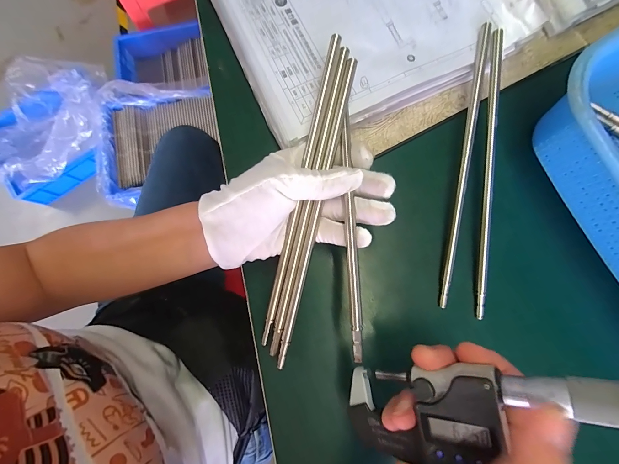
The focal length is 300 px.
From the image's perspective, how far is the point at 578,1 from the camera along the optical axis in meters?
0.250

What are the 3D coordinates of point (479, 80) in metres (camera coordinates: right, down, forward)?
(0.143, -0.128, 0.249)

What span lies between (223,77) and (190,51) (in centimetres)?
98.8

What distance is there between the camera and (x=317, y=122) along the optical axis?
0.731ft

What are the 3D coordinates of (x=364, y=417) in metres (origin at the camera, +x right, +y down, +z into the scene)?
(0.036, 0.121, 0.194)

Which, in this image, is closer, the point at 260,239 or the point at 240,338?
the point at 260,239

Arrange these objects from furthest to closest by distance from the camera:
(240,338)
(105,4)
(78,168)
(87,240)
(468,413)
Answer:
(105,4), (78,168), (240,338), (87,240), (468,413)

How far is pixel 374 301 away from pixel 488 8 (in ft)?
0.884

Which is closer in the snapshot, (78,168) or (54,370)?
(54,370)

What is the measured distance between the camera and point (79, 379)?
0.686ft

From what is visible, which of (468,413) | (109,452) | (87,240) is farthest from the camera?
(87,240)

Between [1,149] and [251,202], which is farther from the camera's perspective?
[1,149]

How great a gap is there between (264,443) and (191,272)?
0.885 feet

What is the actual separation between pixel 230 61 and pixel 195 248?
190mm

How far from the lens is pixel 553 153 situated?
237 mm

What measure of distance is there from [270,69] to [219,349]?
0.918ft

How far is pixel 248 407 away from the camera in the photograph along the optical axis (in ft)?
1.067

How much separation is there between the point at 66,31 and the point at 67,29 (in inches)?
0.49

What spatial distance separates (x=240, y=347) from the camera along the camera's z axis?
31.9 centimetres

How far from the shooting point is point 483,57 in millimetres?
250

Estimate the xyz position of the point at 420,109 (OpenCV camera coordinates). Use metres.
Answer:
(0.102, -0.112, 0.271)

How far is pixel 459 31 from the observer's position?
256 mm

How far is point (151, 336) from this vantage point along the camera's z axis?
310 mm
